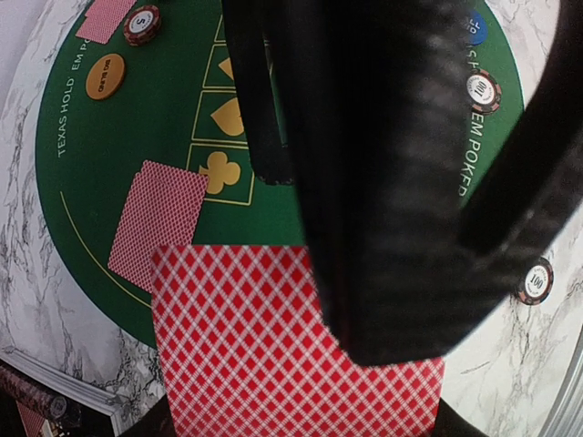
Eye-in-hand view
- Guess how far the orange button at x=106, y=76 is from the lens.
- The depth is 231 millimetres.
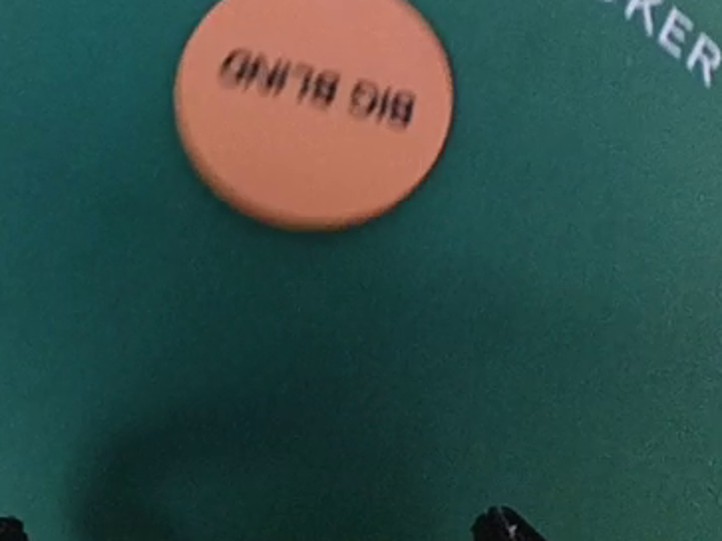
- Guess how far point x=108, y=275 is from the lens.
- The depth is 111 millimetres.
